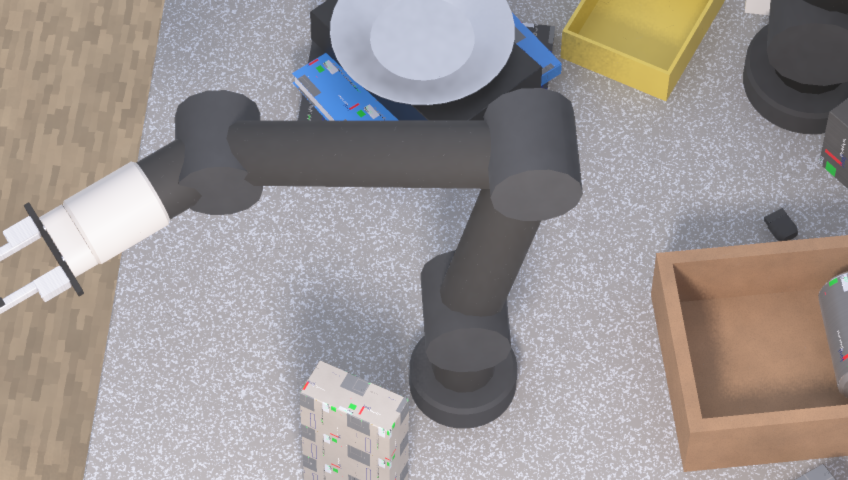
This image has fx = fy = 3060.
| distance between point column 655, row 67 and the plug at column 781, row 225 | 0.7 ft |
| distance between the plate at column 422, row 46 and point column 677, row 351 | 1.4 ft |
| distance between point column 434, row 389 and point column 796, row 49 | 1.6 ft |
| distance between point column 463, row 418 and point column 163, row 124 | 1.5 ft |
